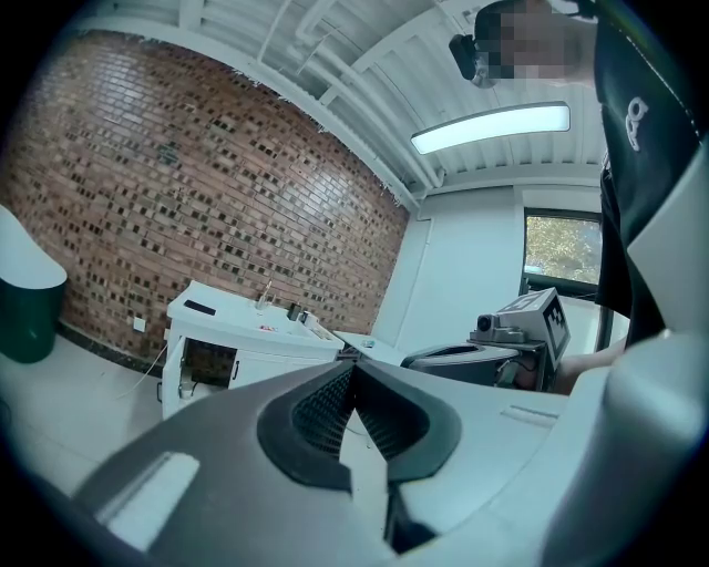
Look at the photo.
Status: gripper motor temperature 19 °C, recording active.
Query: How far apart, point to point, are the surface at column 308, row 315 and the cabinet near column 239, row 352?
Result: 0.63 m
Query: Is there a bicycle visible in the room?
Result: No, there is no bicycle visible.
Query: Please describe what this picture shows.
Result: A wide-angle view past a gripper's dark jaws shows a room with a brick-patterned wall, a low white cabinet with items on top, and a person in dark clothing holding a similar device on the right.
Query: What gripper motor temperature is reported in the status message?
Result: 19 °C
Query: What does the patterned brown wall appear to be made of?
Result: Brick or brick-like tile
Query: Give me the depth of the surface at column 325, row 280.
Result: 1.53 m
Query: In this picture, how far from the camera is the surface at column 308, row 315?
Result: 1.32 m
